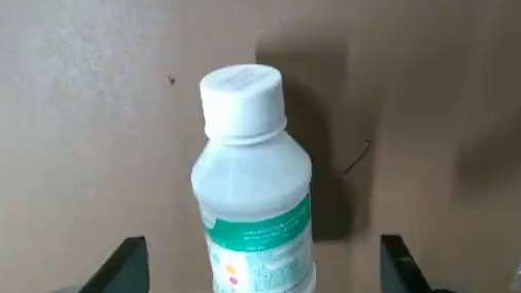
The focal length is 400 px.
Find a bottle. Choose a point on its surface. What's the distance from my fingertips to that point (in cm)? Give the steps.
Where the fingertips would meet: at (267, 240), depth ~ 15.6 cm
Bottle: at (252, 170), depth ~ 13.7 cm
Forward = object depth - fingertip depth = 13.7 - 15.6 = -1.9 cm
Right of the fingertips ~ -0.4 cm
Down from the fingertips ~ -3.0 cm
Distance = sqrt(forward**2 + right**2 + down**2) = sqrt((-1.9)**2 + (-0.4)**2 + (-3.0)**2) = 3.6 cm
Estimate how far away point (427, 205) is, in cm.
17.6
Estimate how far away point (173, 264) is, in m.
0.215
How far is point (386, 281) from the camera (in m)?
0.131
